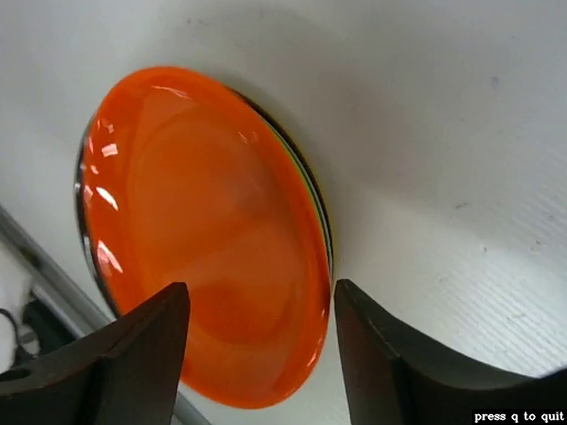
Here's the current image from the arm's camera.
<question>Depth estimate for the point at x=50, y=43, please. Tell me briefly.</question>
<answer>Its depth is about 26.0 cm.</answer>
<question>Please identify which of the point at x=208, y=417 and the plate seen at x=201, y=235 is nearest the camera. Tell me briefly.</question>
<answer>Going with the plate seen at x=201, y=235.</answer>
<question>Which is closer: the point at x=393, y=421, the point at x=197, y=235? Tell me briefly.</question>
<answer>The point at x=393, y=421, I think.</answer>
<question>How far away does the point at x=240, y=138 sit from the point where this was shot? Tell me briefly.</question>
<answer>17.9 cm from the camera.</answer>
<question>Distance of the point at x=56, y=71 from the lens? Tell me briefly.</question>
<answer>Depth: 26.4 cm.</answer>
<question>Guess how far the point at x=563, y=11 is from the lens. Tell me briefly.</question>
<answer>Approximately 13.7 cm.</answer>
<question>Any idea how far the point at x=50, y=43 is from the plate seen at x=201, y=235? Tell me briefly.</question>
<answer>It comes to 15.7 cm.</answer>
